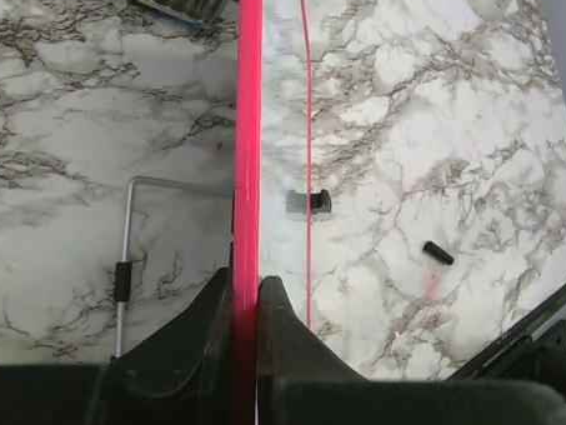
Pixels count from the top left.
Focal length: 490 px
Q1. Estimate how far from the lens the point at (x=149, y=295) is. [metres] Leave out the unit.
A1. 0.334

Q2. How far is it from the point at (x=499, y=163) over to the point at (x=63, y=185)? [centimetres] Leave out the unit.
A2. 52.5

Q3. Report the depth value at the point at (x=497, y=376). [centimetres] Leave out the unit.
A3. 56.6

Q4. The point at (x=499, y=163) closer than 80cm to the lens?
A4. yep

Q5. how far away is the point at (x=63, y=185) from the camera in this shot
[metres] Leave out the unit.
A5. 0.310

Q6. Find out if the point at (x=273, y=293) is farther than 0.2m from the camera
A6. nope

